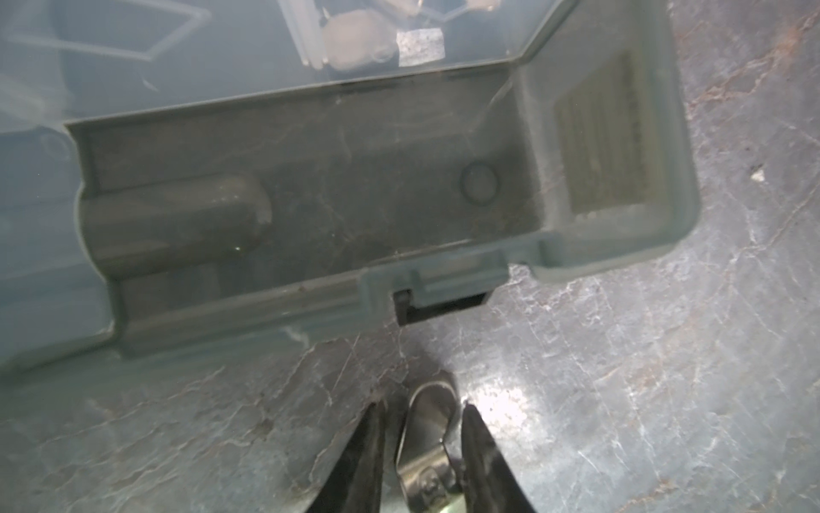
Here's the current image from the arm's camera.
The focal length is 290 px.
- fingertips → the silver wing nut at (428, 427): 7 mm
